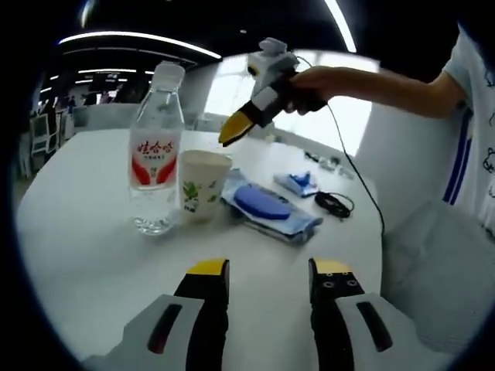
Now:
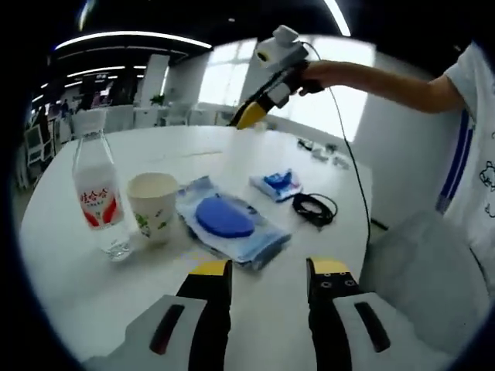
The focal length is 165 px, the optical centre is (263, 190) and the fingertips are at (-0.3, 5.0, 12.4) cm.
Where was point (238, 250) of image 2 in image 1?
[281, 228]
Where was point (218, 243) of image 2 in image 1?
[262, 221]
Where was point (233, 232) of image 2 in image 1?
[273, 213]
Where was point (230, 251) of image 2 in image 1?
[274, 228]
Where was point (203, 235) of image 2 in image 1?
[248, 214]
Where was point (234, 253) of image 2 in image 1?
[279, 230]
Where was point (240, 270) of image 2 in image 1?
[285, 244]
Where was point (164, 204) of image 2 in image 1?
[219, 175]
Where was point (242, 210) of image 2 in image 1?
[275, 199]
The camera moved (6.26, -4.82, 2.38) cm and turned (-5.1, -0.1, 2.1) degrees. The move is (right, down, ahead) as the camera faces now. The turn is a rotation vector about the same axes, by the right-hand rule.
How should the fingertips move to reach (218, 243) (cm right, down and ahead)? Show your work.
Match in image 1: (262, 221)
Lens distortion: too large to triangulate
Depth by eye: about 21.2 cm
Right of the camera: about -6.2 cm
Down from the camera: about 7.2 cm
From the fingertips = (right, down, depth) - fingertips = (-6.2, 7.2, 21.2) - (-0.3, 5.0, 12.4) = (-5.9, 2.2, 8.8) cm
Between the fingers? no
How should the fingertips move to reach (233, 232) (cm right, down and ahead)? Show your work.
Match in image 1: (273, 213)
Lens distortion: small
Corrected for the turn = (273, 213) rotated by (5.1, 0.1, -2.1) degrees = (274, 198)
Parallax in x = 274 - 233 = 41 px
Pixels from centre = 274 - 263 = 11 px
Depth = (focal length * move right - pixels from centre * move ahead) / parallax = (165 * 6.26 - 11 * 2.38) / 41 = (1032.9 - 26.18) / 41 = 1006.72 / 41 = 24.6 cm
Right of the camera: about -4.7 cm
Down from the camera: about 6.5 cm
From the fingertips = (right, down, depth) - fingertips = (-4.7, 6.5, 24.6) - (-0.3, 5.0, 12.4) = (-4.4, 1.5, 12.2) cm
Between the fingers? no
